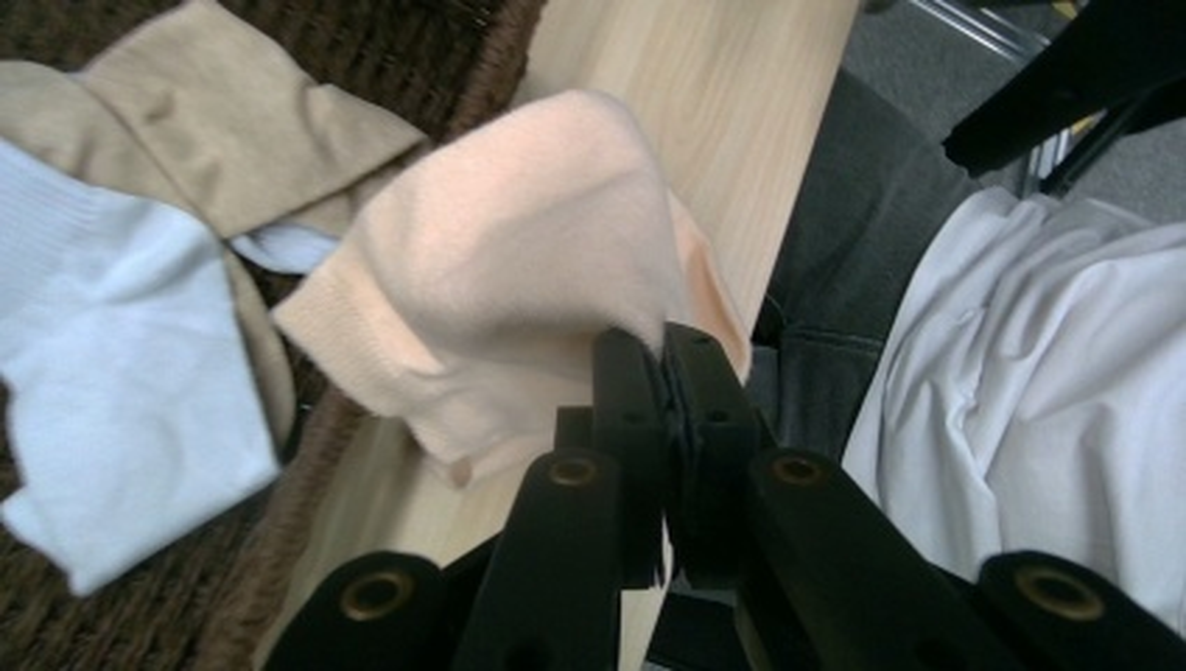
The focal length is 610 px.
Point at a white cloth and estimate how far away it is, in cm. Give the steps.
Position in the image: (138, 426)
Edge pixels: (138, 199), (138, 560)
Apparent size = 560 - 199 = 361 px
Real size ≈ 12.9 cm
Distance from the camera = focal length · real size / apparent size = 610 · 12.9 / 361 = 21.8 cm
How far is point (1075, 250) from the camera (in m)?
0.372
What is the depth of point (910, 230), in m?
0.411
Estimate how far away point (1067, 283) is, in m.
0.323
